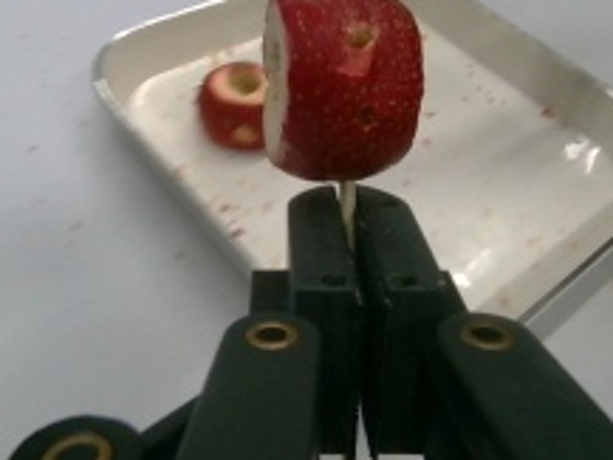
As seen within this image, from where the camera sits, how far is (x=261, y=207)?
0.595ft

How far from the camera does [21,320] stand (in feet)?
0.496

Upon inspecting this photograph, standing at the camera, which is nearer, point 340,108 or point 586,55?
point 340,108

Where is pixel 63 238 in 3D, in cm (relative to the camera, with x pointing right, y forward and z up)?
(-6.8, 16.8, -0.2)

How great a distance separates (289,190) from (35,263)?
0.247 feet

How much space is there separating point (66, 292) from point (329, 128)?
0.357 ft

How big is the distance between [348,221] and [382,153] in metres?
0.012

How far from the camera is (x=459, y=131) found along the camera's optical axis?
21.6 centimetres

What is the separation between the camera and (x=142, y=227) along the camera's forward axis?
0.174m

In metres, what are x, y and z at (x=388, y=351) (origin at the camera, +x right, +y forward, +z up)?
(0.009, 0.073, -0.014)

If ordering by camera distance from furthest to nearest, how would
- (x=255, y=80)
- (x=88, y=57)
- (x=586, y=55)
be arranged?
(x=586, y=55) → (x=88, y=57) → (x=255, y=80)

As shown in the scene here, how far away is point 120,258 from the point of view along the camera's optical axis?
16.7 centimetres

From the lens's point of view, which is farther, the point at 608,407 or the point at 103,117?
the point at 103,117

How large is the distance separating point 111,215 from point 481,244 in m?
0.109

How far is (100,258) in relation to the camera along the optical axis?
166 mm

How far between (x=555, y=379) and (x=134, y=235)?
13.3 centimetres

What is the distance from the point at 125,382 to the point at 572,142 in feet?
0.562

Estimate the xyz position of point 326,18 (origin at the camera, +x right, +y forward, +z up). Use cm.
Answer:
(0.2, 7.3, 2.6)

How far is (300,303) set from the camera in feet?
0.245

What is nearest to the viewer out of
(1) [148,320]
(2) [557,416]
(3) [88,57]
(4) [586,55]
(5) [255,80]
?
(2) [557,416]

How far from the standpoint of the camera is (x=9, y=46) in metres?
0.214

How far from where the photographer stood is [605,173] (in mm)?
214

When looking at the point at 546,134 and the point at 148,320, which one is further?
the point at 546,134
